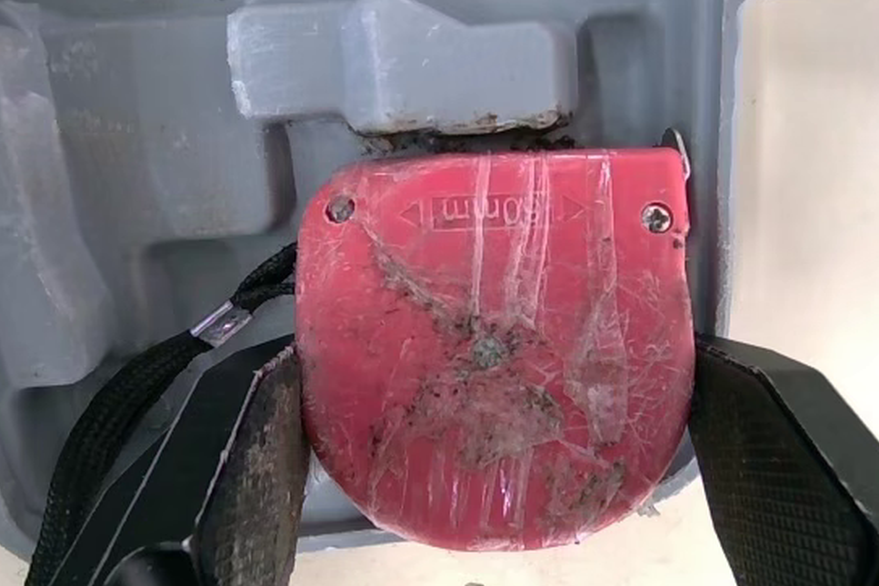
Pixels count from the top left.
Judging by the image, how wide do you think the scuffed red tape measure is? Use a full sentence.
=> The real width of the scuffed red tape measure is roughly 5 centimeters.
Depth of the scuffed red tape measure from the viewer? Use a full sentence.
=> From where the picture was taken, the scuffed red tape measure is about 9 centimeters away.
